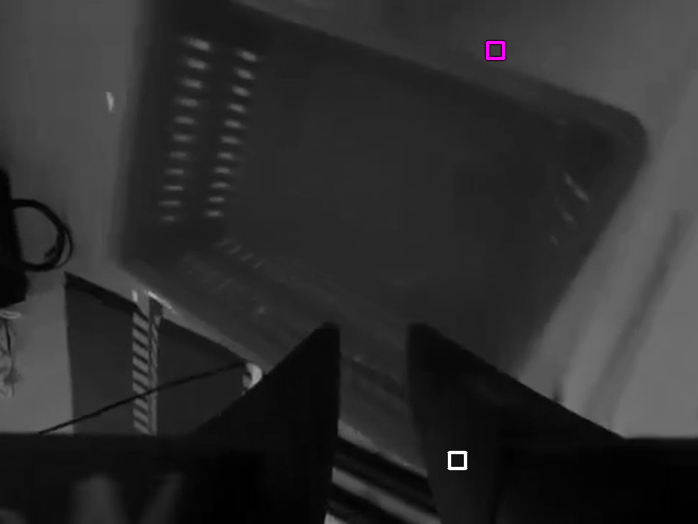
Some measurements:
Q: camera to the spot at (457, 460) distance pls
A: Relative to the camera, the spot at (457, 460) sits at a depth of 7.6cm.
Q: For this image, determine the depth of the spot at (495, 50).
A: The spot at (495, 50) sits 29.1cm from the camera.
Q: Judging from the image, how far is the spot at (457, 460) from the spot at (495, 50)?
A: From the spot at (457, 460) to the spot at (495, 50) it is 27.9cm.
